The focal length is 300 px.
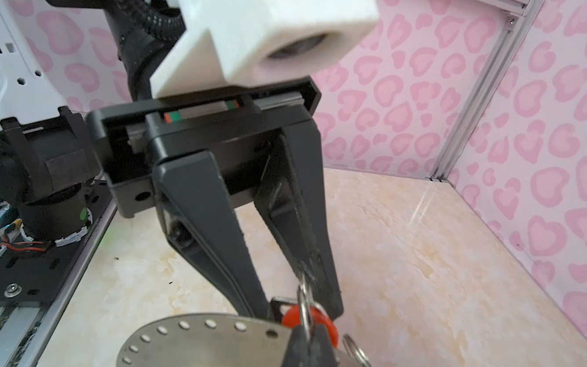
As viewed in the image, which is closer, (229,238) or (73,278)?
(229,238)

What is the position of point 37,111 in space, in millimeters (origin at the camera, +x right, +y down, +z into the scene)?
(-253, -68, 305)

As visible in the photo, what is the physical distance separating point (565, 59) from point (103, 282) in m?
0.82

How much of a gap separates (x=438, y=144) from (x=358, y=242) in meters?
0.43

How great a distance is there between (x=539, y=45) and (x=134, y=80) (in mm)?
759

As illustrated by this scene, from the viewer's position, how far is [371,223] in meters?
0.55

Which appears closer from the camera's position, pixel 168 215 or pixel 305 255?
pixel 168 215

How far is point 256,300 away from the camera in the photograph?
0.11 metres

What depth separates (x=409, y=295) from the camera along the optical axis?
436 mm

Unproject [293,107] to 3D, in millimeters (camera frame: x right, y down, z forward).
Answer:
(0, -34, 138)

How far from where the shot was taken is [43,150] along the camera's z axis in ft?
1.00

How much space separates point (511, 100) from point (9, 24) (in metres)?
0.83

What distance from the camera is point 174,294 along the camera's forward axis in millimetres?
367

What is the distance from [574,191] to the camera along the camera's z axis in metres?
0.50

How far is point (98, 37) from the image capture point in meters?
0.57

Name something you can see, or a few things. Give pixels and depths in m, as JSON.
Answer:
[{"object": "red-tagged key", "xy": [305, 319], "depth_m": 0.099}]

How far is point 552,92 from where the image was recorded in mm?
546

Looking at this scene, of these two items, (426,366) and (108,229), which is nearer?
(426,366)
